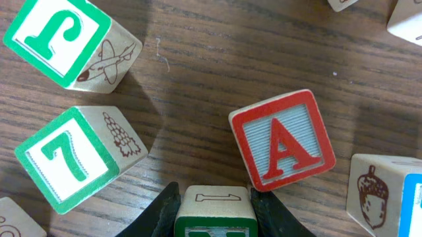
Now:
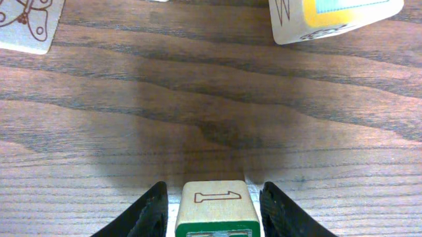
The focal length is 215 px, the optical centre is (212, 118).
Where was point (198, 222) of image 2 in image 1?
moved
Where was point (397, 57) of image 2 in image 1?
out of view
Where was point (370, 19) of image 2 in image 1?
out of view
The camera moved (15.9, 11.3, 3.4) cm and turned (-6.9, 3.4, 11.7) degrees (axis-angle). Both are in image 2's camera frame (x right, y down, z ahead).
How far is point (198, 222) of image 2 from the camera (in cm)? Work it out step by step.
Same point in image 1: it moved, so can't triangulate
Estimated depth ≈ 7.0 cm
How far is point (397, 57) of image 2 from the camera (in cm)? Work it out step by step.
Same point in image 1: out of view, so can't triangulate
Estimated depth ≈ 9.5 cm
